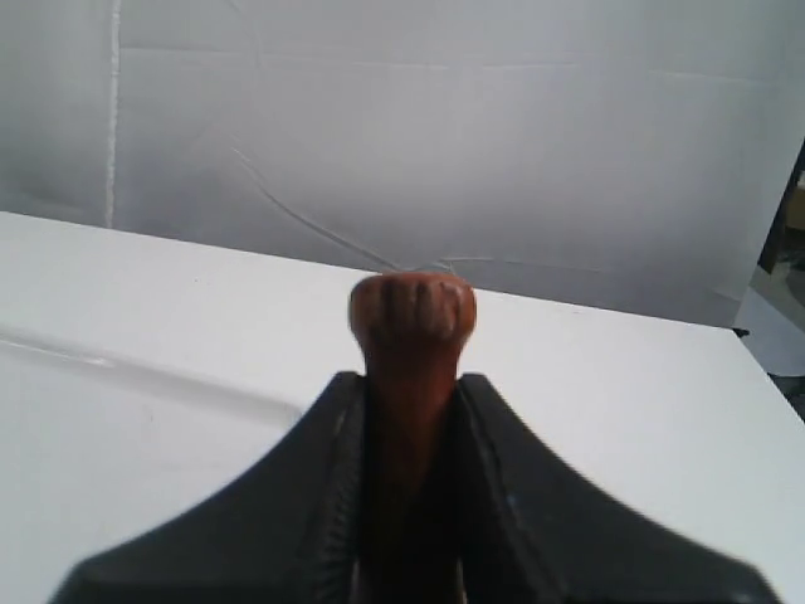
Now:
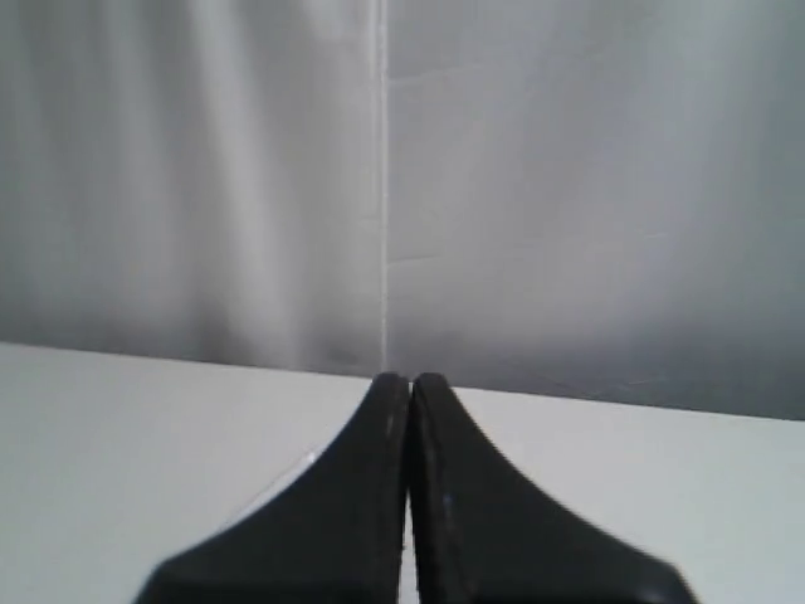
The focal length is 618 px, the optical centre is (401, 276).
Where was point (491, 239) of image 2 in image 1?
[292, 30]
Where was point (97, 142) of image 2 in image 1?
out of view
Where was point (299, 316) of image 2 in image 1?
out of view
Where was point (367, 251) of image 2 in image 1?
[88, 18]
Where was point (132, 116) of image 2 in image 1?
out of view
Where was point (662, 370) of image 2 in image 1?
[489, 244]
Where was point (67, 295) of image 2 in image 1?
out of view
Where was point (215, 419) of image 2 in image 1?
out of view
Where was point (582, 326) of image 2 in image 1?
[403, 178]
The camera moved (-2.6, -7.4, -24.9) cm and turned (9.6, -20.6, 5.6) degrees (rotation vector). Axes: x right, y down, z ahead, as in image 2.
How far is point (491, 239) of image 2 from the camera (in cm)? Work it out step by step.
Same point in image 1: (292, 30)
Lens distortion: small
Without the rotation = (292, 30) rotated by (-9.6, 20.6, -5.6) degrees = (499, 145)
Parallax in y = 145 − 239 = -94 px
Pixels from centre = 145 − 276 = -131 px
Depth = (focal length × move down − pixels from centre × move ahead) ÷ parallax = (618 × (-7.4) − (-131) × (-24.9)) ÷ (-94) = (-4573.2 − 3261.9) ÷ (-94) = -7835.1 ÷ (-94) = 83.4 cm
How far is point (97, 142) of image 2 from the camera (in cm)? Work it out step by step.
Same point in image 1: out of view, so can't triangulate
Depth by eye ≈ 96.4 cm
